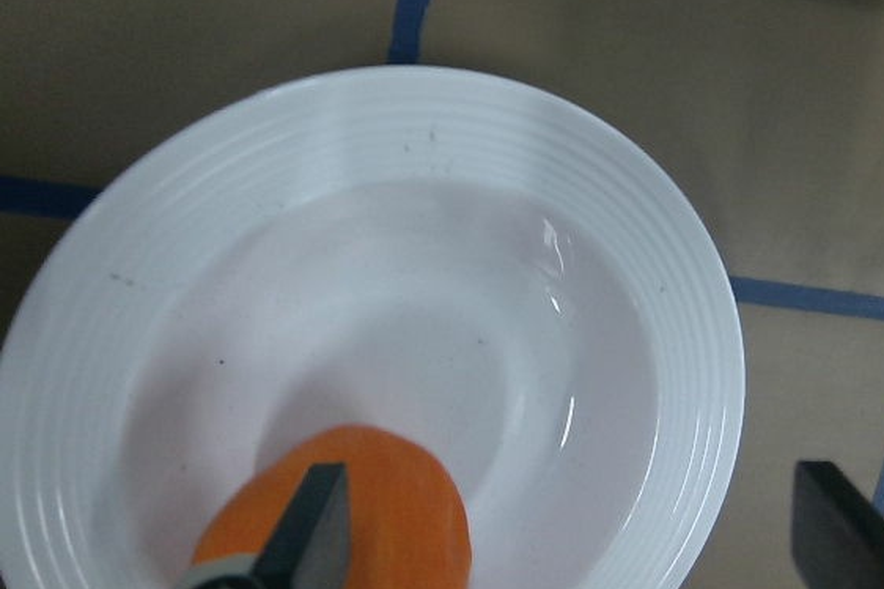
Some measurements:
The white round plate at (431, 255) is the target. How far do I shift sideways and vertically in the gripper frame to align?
left by 3.7 cm, up by 3.9 cm

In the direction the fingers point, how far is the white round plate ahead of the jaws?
7.1 cm

